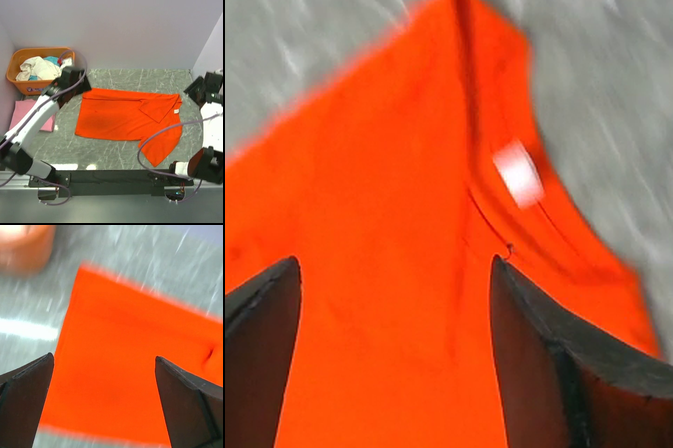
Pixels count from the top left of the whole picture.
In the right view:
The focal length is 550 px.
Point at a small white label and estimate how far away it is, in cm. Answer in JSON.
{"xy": [518, 175], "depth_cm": 34.7}
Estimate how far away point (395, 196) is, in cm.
38.4
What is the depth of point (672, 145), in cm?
32.0
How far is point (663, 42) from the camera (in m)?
0.318
